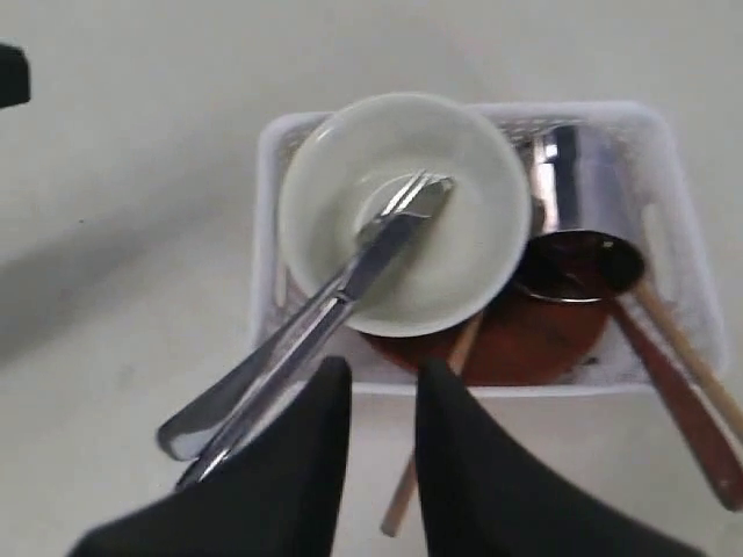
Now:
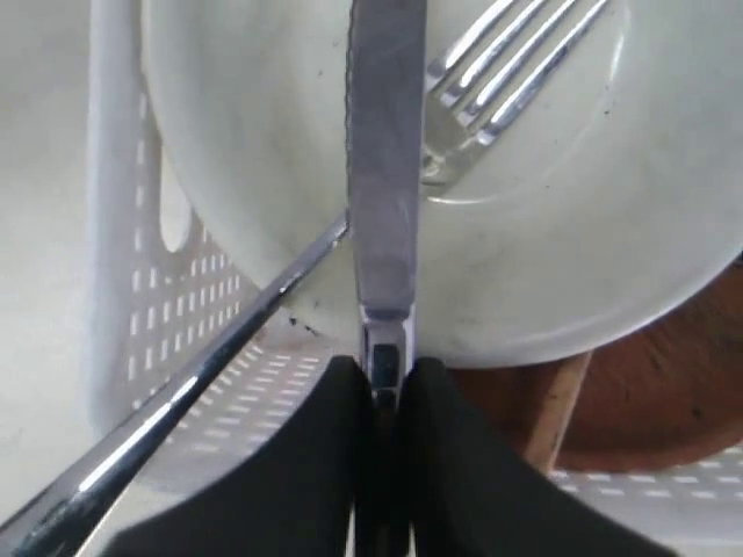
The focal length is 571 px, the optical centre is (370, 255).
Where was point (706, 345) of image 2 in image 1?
[540, 336]
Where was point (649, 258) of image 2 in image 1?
[486, 279]
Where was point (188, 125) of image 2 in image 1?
[290, 241]
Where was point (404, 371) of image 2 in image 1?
moved
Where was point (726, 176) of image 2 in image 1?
[507, 241]
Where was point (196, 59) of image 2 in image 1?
[293, 216]
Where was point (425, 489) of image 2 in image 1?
on the gripper
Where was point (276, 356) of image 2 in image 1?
hidden
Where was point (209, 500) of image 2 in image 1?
on the gripper
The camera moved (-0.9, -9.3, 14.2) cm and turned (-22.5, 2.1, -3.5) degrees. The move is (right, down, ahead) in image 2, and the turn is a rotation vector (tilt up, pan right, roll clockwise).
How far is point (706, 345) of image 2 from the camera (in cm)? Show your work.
In image 1: (540, 336)
Lens distortion: small
With the camera's turn undone = (540, 336) rotated by (22.5, -2.1, 3.5) degrees = (522, 118)
Parallax in y = 118 - 345 = -227 px
Pixels from centre = 118 - 255 = -137 px
Depth = (focal length * move down - pixels from centre * move ahead) / parallax = (571 * (-9.3) - (-137) * 14.2) / (-227) = (-5310.3 - (-1945.4)) / (-227) = -3364.9 / (-227) = 14.8 cm
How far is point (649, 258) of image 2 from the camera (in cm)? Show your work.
In image 1: (486, 279)
Lens distortion: small
With the camera's turn undone = (486, 279) rotated by (22.5, -2.1, 3.5) degrees = (476, 54)
Parallax in y = 54 - 258 = -204 px
Pixels from centre = 54 - 255 = -201 px
Depth = (focal length * move down - pixels from centre * move ahead) / parallax = (571 * (-9.3) - (-201) * 14.2) / (-204) = (-5310.3 - (-2854.2)) / (-204) = -2456.1 / (-204) = 12.0 cm
